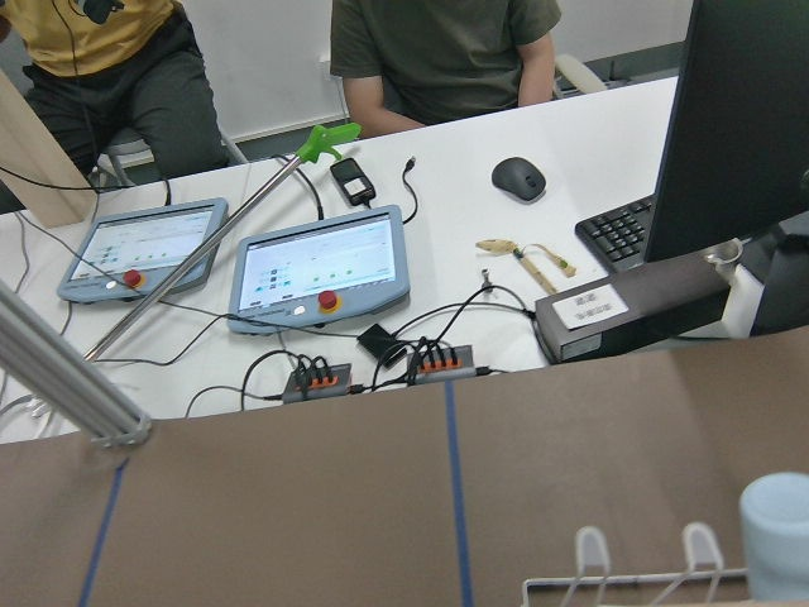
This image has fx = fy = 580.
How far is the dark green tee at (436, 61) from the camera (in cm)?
133.5
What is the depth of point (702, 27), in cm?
45.6
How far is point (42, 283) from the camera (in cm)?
114.1
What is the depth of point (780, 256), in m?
0.758
